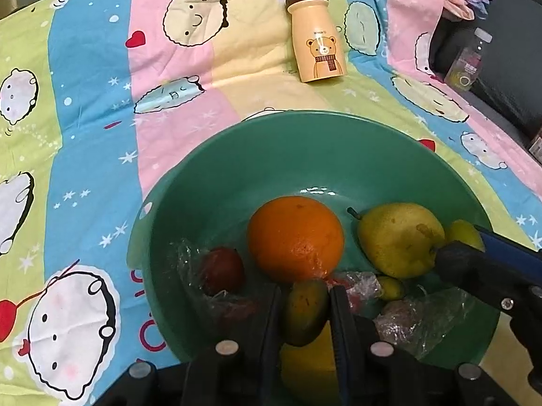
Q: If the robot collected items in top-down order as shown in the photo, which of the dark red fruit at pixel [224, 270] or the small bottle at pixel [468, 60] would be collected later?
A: The dark red fruit
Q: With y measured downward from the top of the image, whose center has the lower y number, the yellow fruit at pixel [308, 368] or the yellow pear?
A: The yellow pear
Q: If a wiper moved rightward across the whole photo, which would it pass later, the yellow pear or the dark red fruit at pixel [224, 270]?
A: The yellow pear
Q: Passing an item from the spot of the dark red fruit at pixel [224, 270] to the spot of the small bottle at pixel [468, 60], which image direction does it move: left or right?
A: Right
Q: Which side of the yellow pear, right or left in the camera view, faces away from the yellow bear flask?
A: Right
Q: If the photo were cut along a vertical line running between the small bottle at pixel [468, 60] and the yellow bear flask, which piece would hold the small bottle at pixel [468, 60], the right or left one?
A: Right
